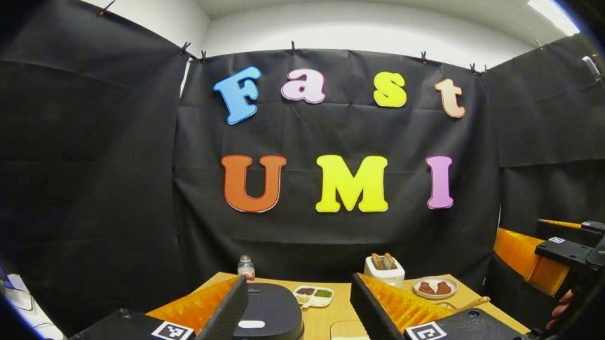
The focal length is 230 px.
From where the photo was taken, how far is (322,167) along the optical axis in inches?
41.10

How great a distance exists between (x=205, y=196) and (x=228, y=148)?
0.290 meters

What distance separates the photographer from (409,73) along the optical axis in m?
1.060

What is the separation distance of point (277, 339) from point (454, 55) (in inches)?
70.45

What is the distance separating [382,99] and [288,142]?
21.33 inches

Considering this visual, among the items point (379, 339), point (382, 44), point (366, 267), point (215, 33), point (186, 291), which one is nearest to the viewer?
point (379, 339)

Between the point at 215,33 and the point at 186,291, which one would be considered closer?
the point at 186,291

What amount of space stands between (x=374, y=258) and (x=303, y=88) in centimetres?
95.5

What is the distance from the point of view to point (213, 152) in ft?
3.470

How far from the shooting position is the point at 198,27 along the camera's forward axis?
4.634ft

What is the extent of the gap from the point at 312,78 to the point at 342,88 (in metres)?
0.170

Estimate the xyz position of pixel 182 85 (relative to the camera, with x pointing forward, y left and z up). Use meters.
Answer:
(1.072, 0.689, 0.562)

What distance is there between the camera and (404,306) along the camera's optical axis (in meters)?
0.088

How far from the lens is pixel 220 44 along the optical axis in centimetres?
143.8

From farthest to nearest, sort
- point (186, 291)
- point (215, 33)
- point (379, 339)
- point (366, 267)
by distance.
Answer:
1. point (215, 33)
2. point (186, 291)
3. point (366, 267)
4. point (379, 339)

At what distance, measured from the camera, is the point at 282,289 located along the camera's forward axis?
0.461 meters

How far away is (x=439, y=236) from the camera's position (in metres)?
0.898

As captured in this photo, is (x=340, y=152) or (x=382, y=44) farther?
(x=382, y=44)

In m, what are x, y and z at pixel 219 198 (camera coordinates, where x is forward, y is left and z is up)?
(1.027, 0.407, -0.151)

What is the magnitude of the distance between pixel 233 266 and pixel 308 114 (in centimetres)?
93.5

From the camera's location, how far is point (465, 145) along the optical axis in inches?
36.49

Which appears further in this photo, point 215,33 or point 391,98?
point 215,33

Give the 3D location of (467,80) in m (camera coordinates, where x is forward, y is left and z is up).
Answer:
(0.967, -0.974, 0.631)
